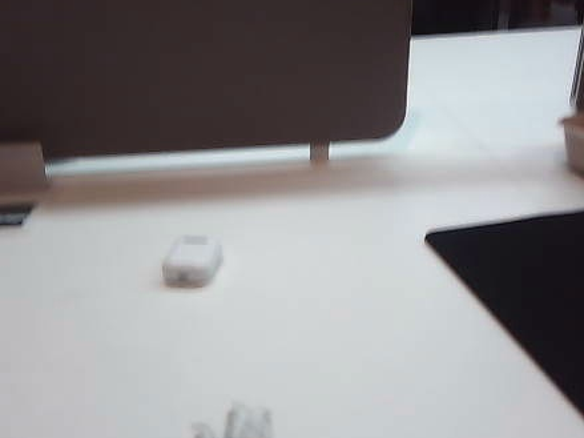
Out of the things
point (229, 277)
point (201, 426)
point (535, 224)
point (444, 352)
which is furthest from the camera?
point (535, 224)

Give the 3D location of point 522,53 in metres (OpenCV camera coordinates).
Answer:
(0.465, -0.334, 1.247)

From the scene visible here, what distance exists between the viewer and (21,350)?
43.0 centimetres

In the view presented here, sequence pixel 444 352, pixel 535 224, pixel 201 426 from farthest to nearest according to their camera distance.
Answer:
pixel 535 224
pixel 444 352
pixel 201 426

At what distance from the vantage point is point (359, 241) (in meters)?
0.560

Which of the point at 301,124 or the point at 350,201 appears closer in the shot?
the point at 350,201

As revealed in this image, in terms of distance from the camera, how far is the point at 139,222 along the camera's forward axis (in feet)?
1.998

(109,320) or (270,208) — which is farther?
(270,208)

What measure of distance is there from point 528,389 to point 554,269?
5.99 inches

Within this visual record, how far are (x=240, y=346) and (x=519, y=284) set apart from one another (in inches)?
8.95

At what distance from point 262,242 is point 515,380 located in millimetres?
254

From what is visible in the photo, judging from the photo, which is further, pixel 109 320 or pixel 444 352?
pixel 109 320

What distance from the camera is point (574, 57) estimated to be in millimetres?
1193

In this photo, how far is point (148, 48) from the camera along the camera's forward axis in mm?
656

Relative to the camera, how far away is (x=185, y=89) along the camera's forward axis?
0.680m

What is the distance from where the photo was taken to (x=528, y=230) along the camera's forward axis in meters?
0.565

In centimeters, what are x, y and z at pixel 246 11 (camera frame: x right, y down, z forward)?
(-4.8, -22.1, 64.5)

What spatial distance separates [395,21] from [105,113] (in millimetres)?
339

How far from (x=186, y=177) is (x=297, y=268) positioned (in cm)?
25.0

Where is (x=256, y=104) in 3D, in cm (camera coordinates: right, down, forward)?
(-4.1, -13.1, 69.4)

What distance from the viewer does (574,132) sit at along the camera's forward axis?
0.666m

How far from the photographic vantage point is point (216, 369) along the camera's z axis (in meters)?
0.407

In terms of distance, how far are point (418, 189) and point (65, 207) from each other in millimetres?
382
